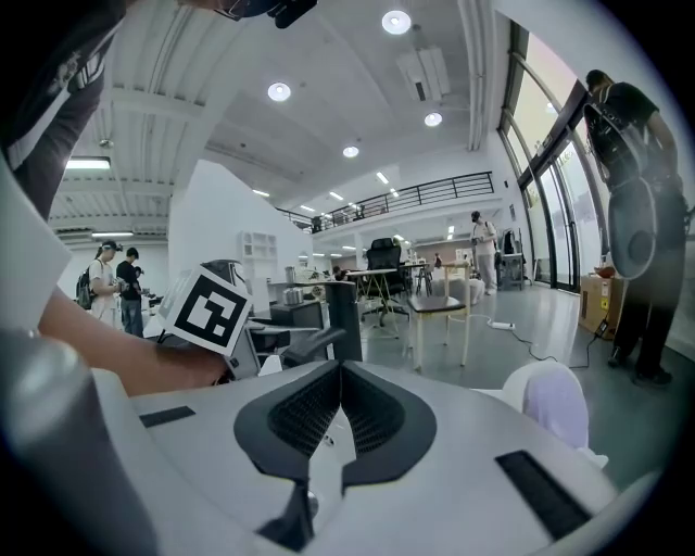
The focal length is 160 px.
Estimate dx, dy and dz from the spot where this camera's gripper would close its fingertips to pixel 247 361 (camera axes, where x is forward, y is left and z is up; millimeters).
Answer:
(37, 93, -30)

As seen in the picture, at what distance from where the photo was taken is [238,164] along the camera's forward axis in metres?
5.074

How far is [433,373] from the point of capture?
88.6cm

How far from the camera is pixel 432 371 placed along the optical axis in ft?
2.944

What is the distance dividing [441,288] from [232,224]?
4.383 meters

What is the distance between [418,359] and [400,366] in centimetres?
13.7

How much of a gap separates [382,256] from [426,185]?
466.3 cm

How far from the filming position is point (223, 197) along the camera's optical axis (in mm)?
2978

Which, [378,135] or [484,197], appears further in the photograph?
[378,135]

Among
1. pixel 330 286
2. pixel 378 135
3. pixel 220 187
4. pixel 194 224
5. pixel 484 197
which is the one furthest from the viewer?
pixel 378 135

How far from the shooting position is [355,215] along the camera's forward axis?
21.862ft

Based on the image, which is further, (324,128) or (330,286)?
(324,128)

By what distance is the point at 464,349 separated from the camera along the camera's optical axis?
889 millimetres

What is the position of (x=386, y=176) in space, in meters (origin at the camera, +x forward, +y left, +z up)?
(6.192, -1.747, 4.393)

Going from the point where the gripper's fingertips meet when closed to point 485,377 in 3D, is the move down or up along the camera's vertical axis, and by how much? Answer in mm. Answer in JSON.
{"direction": "down", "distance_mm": 519}

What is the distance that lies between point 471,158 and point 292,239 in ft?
21.575

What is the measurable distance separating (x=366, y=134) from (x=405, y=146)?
4.811 feet

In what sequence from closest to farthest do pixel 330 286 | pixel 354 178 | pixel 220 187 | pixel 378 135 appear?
1. pixel 330 286
2. pixel 220 187
3. pixel 378 135
4. pixel 354 178

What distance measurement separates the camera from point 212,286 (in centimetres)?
13.0

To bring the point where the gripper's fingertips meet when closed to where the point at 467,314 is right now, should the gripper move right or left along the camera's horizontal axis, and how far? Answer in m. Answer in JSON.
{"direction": "right", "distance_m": 0.756}

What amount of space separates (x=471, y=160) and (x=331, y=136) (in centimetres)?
485.5

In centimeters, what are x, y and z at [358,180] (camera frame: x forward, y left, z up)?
(679.0, -64.1, 450.8)

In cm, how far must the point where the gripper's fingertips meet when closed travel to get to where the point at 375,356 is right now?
126.2

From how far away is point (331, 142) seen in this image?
16.184ft

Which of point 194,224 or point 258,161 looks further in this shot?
point 258,161

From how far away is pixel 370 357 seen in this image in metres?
1.205

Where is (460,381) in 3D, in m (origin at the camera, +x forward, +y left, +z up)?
(0.743, -0.669, -0.585)
